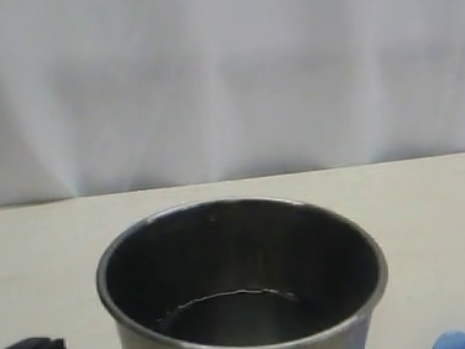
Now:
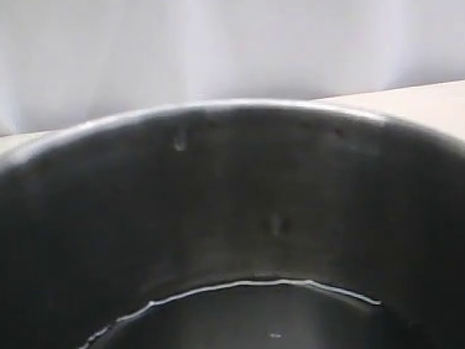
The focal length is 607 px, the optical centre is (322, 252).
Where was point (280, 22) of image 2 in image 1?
[283, 113]
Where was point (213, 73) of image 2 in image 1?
[230, 151]
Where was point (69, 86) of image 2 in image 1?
[119, 161]
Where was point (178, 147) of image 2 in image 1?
[212, 219]
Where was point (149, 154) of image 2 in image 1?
[196, 222]
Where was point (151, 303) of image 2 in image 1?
[193, 300]
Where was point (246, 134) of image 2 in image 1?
[245, 212]
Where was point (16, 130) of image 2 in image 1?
[77, 195]
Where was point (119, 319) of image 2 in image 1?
[178, 307]
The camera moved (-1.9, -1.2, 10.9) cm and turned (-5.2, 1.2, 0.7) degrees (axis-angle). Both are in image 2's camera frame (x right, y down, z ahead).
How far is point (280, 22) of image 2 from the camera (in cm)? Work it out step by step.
Same point in image 1: (283, 113)
Lens distortion: small
Corrected for the turn = (283, 113) rotated by (5.2, -1.2, -0.7) degrees = (267, 54)
Shift in y = 54 - 22 = 32 px
Pixels from centre = 54 - 252 = -198 px
Depth = (focal length · move down - pixels from centre · move ahead) / shift = (607 · (-1.2) - (-198) · 10.9) / 32 = (-728.4 - (-2158.2)) / 32 = 1429.8 / 32 = 44.7 cm
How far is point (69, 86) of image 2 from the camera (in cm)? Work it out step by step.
Same point in image 1: (119, 161)
Lens distortion: small
Corrected for the turn = (119, 161) rotated by (5.2, -1.2, -0.7) degrees = (99, 105)
Shift in x = 99 - 69 = 30 px
Pixels from centre = 99 - 322 = -223 px
Depth = (focal length · move right - pixels from centre · move ahead) / shift = (607 · (-1.9) - (-223) · 10.9) / 30 = (-1153.3 - (-2430.7)) / 30 = 1277.4 / 30 = 42.6 cm
